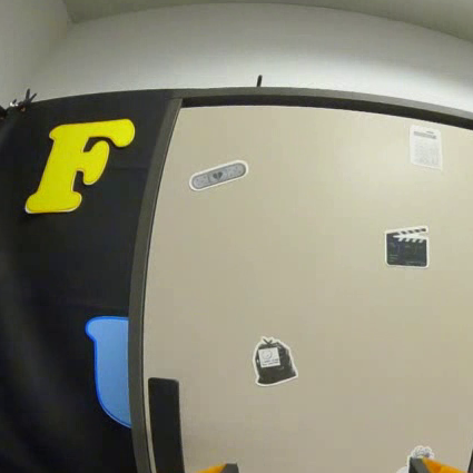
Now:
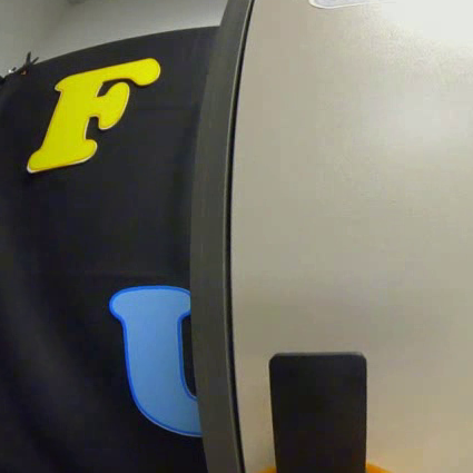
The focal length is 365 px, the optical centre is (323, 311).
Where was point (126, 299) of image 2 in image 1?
[98, 325]
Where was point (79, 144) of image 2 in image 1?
[67, 194]
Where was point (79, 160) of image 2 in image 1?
[67, 209]
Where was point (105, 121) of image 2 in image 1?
[88, 177]
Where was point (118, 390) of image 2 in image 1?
[88, 393]
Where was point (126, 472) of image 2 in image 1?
[87, 459]
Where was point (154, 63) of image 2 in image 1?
[129, 126]
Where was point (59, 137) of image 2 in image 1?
[51, 185]
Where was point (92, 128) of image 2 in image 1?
[78, 181]
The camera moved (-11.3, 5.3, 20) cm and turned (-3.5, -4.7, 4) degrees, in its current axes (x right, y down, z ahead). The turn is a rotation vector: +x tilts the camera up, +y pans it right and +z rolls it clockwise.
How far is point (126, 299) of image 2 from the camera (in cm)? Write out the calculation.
Match in image 1: (98, 325)
Lens distortion: too large to triangulate
Estimated depth ≈ 61.6 cm
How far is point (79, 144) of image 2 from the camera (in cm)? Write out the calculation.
Match in image 1: (67, 194)
Lens distortion: too large to triangulate
Estimated depth ≈ 60.4 cm
